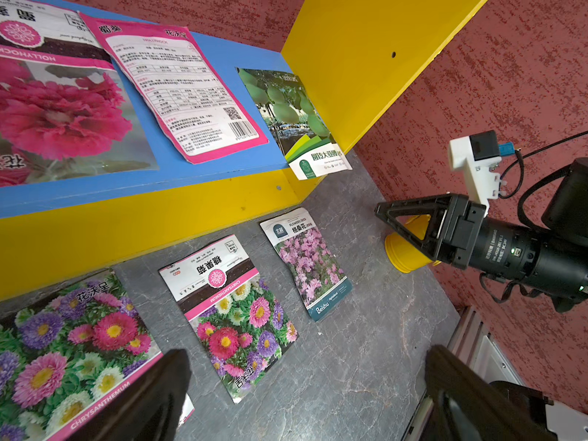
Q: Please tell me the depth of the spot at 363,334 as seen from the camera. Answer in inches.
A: 16.6 inches.
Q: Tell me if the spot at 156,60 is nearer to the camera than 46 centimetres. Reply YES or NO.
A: YES.
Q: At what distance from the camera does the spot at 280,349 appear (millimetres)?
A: 338 millimetres.
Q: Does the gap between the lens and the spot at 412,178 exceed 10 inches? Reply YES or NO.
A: YES.
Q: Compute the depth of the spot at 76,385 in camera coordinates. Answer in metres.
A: 0.236 metres.
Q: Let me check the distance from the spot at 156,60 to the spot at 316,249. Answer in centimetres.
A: 33.2 centimetres.
